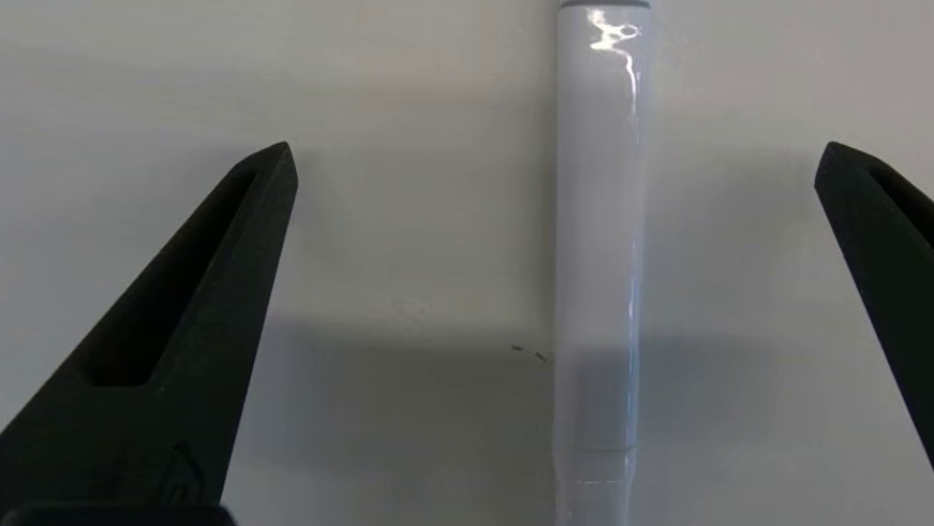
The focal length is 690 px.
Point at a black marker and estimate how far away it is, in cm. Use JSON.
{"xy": [599, 231], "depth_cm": 12.7}
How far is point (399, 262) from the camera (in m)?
0.137
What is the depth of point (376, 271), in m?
0.137
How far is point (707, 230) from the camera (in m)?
0.139
